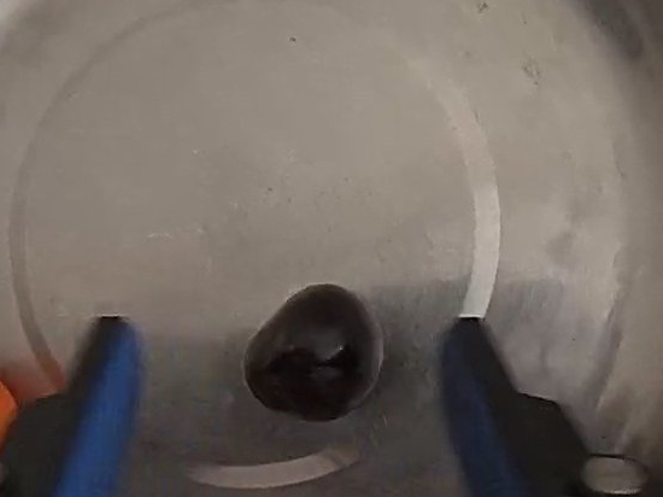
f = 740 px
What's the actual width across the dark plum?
Around 2.3 cm across.

